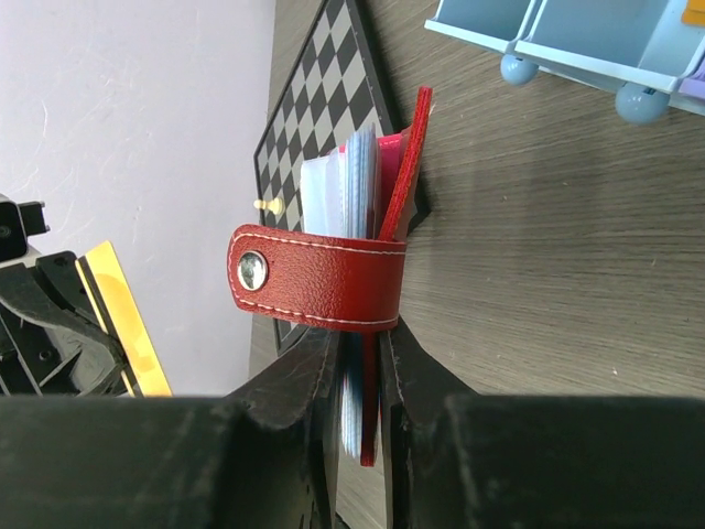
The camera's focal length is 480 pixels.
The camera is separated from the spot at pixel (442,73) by 36 cm.
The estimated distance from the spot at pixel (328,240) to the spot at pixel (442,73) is 30 cm.
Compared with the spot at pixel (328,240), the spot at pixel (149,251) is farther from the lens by 63 cm.
